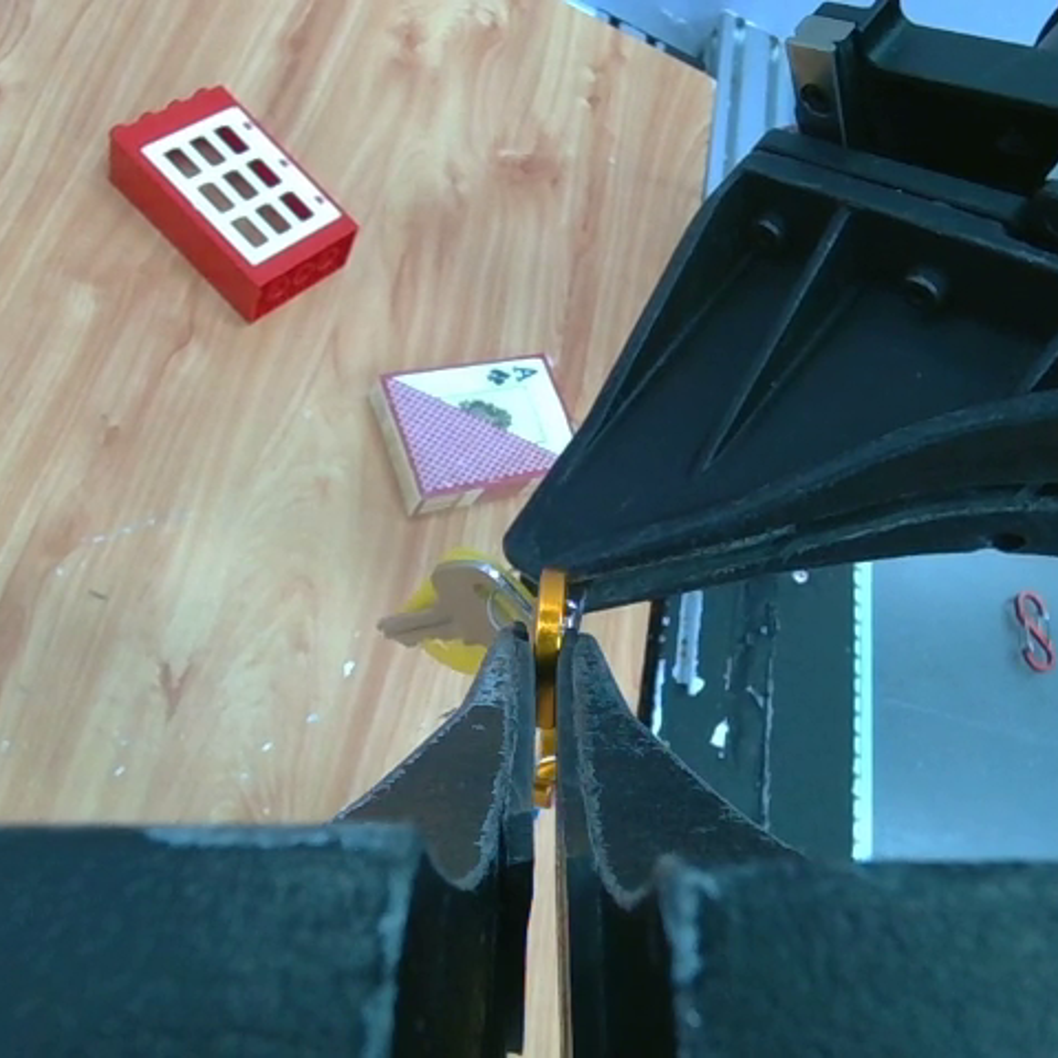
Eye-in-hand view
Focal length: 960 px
At what distance from the camera does the red block near (206, 175) appear?
A: 8.3 in
B: 69.5 in
C: 34.3 in
D: 16.9 in
D
What's the red block near (206, 175)'s width?
A: 2.7 in
B: 5.2 in
A
